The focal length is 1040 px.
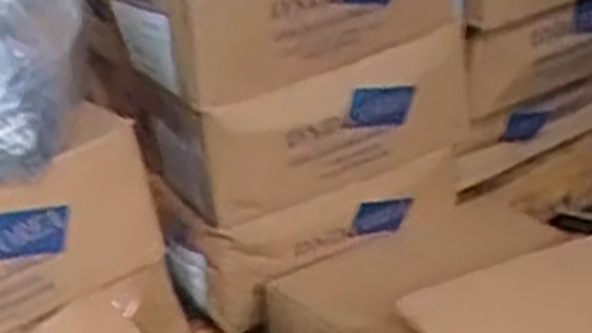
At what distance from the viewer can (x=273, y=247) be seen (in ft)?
3.577

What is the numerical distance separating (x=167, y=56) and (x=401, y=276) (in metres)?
0.343

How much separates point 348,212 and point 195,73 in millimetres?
223

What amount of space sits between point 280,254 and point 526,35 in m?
0.347

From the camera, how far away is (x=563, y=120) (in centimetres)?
128.3

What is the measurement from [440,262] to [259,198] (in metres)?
0.216

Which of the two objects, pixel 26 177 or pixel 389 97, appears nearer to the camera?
pixel 26 177

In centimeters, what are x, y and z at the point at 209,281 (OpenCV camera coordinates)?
(-9.3, 12.4, 111.5)

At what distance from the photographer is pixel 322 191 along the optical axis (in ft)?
3.554

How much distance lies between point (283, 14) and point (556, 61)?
0.352 meters

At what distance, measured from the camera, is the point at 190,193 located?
111.5 centimetres

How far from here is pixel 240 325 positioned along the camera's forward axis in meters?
1.151

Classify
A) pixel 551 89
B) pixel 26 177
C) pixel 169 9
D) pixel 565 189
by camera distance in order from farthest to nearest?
pixel 565 189 → pixel 551 89 → pixel 169 9 → pixel 26 177

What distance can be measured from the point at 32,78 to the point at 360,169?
1.180 feet

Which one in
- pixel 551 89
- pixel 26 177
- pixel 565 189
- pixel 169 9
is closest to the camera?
pixel 26 177

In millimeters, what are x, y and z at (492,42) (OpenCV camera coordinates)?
(204, -130, 1107)

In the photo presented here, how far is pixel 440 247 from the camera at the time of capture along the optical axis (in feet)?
3.711

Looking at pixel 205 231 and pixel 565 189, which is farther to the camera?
pixel 565 189

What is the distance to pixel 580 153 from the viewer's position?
133.2 cm

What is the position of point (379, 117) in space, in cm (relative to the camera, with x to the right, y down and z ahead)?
(8.8, -5.3, 111.4)

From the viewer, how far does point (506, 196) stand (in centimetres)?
128.8

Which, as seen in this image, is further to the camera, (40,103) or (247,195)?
(247,195)

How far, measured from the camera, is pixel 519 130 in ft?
4.160
